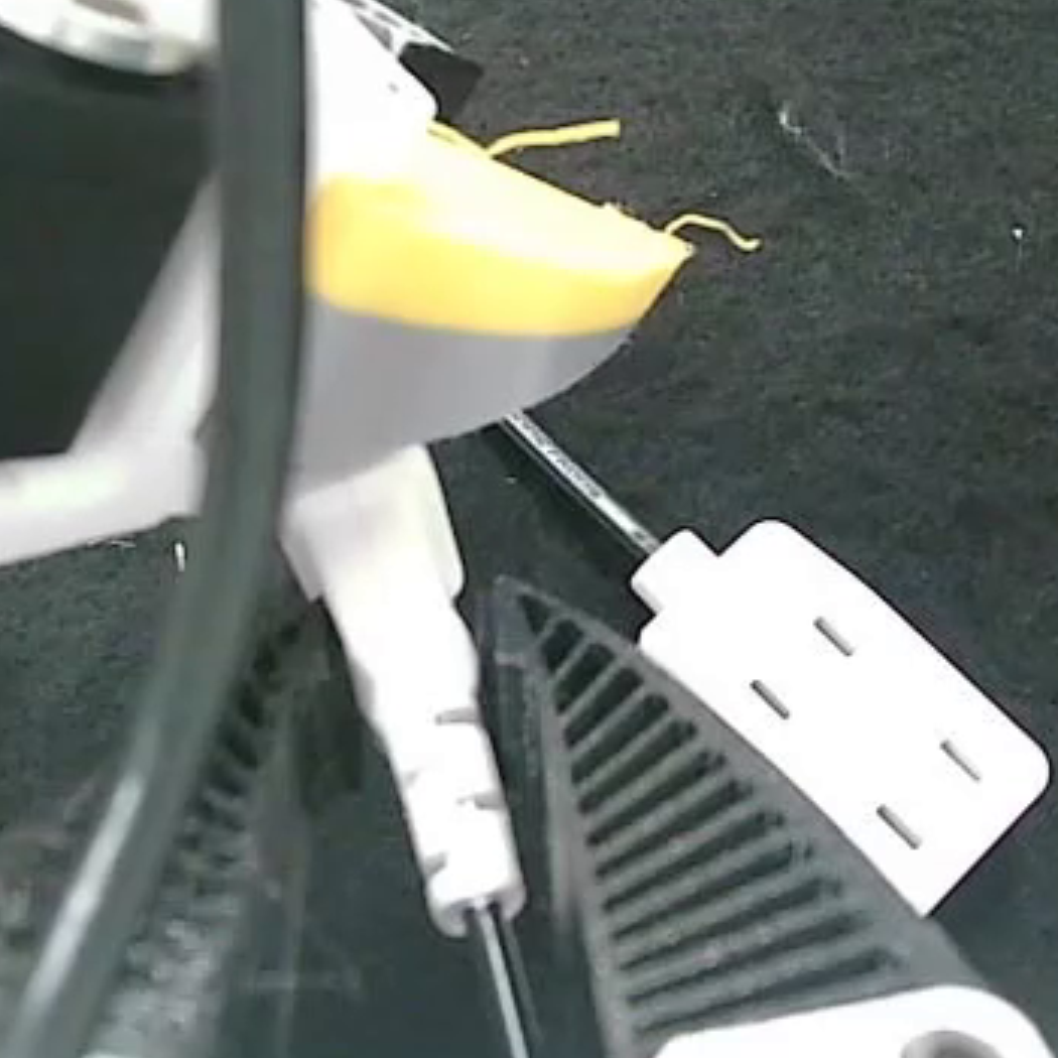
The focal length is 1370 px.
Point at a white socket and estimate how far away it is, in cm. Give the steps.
Location: (866, 705)
Edges: (671, 535), (993, 842)
Apparent span = √((993 - 671)² + (842 - 535)²) = 445 px
True span ≈ 5.6 cm
Distance from the camera = focal length · true span / apparent span = 1370 · 5.6 / 445 = 17.2 cm
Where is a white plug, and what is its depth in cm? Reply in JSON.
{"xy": [433, 769], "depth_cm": 11.7}
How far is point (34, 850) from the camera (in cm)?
9.1
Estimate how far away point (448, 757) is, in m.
0.117
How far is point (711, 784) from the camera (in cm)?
9.8
